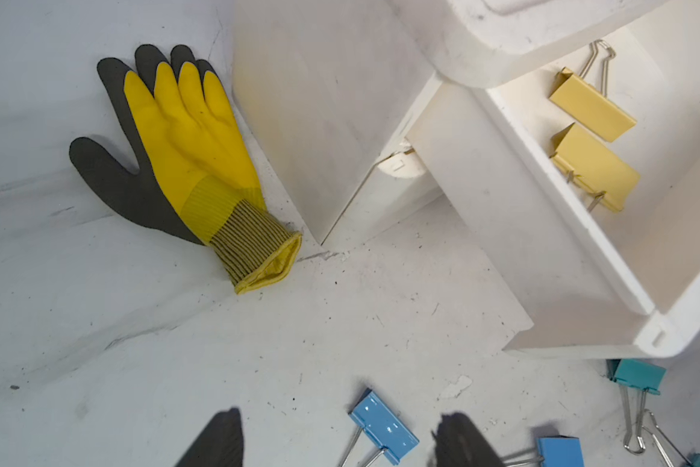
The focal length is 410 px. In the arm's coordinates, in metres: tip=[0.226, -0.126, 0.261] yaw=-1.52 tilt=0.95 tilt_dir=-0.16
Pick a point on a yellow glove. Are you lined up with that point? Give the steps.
Yellow glove: at (183, 149)
Where the gripper would land if it went straight down: (257, 420)
Gap right in the picture ≈ -0.082 m
Gap up in the picture ≈ 0.191 m
Picture right, in the arm's axes = (cos(yaw), sin(yaw)) = (cos(-1.52), sin(-1.52)) = (0.051, -0.999)
Picture up, in the arm's axes = (-sin(yaw), cos(yaw)) = (0.999, 0.051)
Move = gap right * picture right + gap up * picture up = -0.082 * (0.051, -0.999) + 0.191 * (0.999, 0.051) = (0.187, 0.092) m
Goal = tip + move = (0.226, -0.126) + (0.187, 0.092) = (0.413, -0.034) m
Length of the move = sqrt(0.187^2 + 0.092^2) = 0.208 m
Lined up (within 0.02 m)? 0.208 >= 0.02, so no
